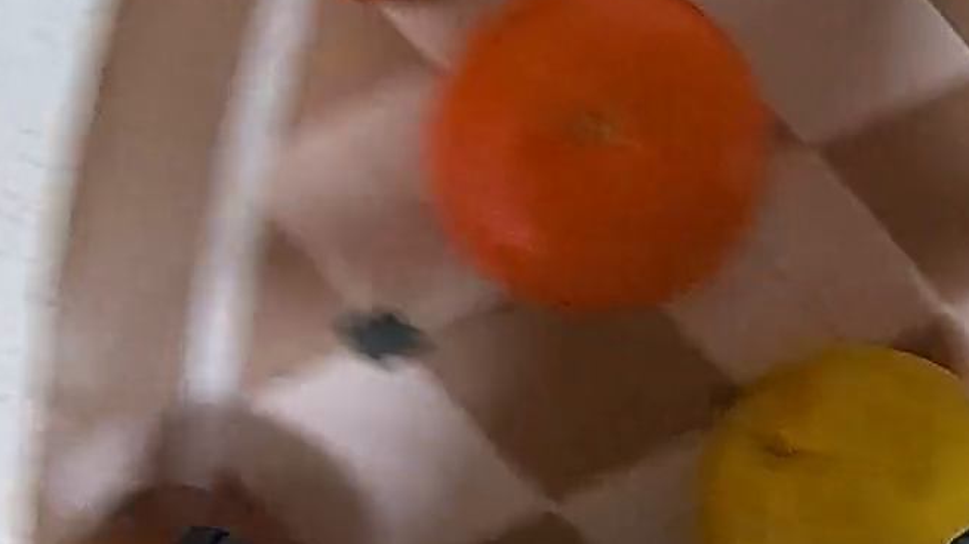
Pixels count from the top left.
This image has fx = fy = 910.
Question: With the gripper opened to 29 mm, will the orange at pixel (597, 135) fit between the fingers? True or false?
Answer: False

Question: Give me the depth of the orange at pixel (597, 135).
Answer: 14.9 cm

